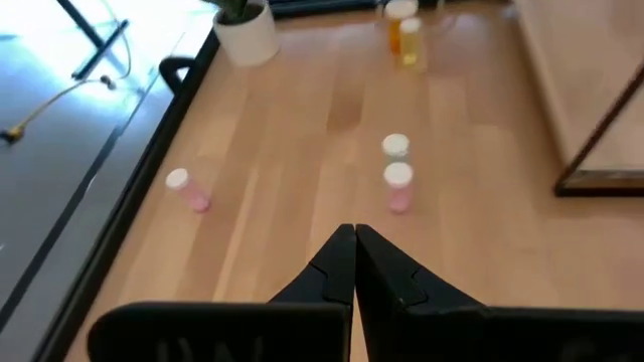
Taking max over x of the image's centre point and the pink bottle near (179, 182), which would be picked, the centre or the object? Answer: the centre
If the picture were mirrored vertically, on which side of the white cap near (398, 172) would the pink bottle near (179, 182) show up, left or right? Answer: left
